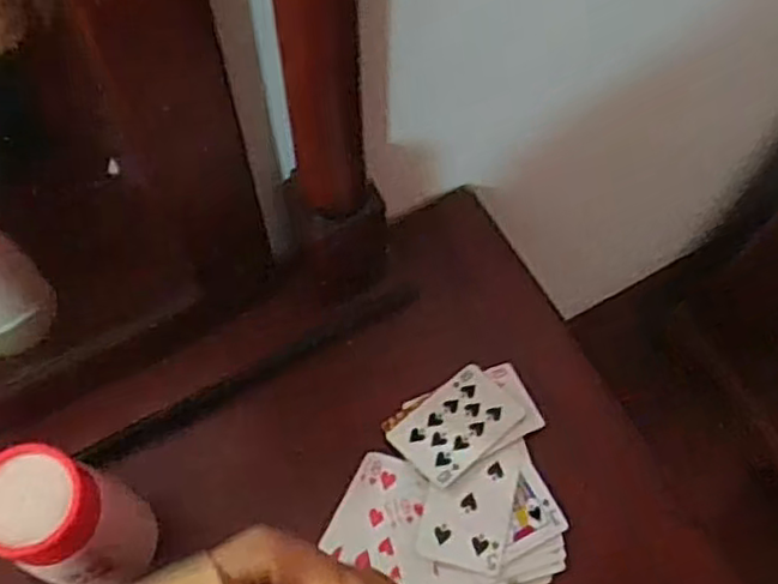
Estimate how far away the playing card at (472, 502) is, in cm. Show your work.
Opposite edges: (516, 443), (486, 574)
True size ≈ 9.2 cm
Apparent size = sqrt((516 - 486)^2 + (574 - 443)^2) = 134 px
Focal length ≈ 800 px
Depth = focal length * true size / apparent size = 800 * 9.2 / 134 = 54.9 cm
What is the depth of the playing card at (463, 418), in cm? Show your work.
Opposite edges: (410, 463), (499, 385)
True size ≈ 8.4 cm
Apparent size = sqrt((499 - 410)^2 + (463 - 385)^2) = 118 px
Depth = focal length * true size / apparent size = 800 * 8.4 / 118 = 56.9 cm
